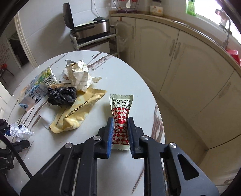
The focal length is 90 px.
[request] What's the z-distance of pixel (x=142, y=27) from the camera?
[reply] 61.0 centimetres
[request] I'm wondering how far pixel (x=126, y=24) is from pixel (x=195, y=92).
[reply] 87.1 centimetres
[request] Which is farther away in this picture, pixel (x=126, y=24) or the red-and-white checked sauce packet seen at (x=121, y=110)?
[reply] Pixel (x=126, y=24)
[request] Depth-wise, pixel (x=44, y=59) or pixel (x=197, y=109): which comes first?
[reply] Pixel (x=197, y=109)
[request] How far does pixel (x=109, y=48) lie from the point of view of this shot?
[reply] 87.6 centimetres
